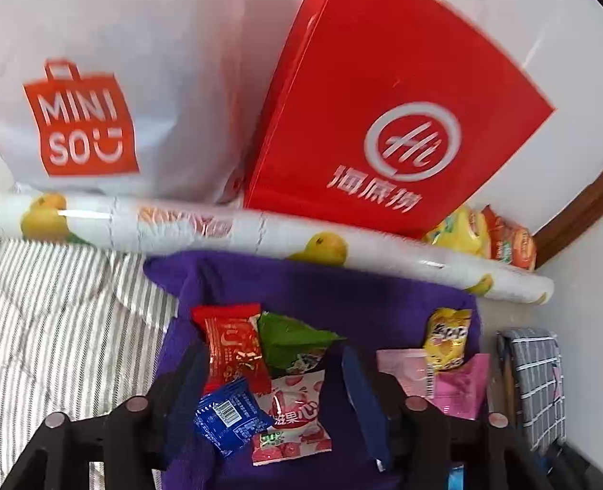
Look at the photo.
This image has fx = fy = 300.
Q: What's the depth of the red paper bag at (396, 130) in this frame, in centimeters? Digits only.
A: 21.6
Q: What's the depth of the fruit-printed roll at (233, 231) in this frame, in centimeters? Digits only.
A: 23.0
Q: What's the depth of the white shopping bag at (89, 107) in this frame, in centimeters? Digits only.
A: 14.1
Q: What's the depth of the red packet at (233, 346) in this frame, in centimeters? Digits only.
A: 19.4
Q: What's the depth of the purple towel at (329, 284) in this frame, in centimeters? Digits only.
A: 27.8
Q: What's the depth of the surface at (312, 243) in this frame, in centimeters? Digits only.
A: 25.1
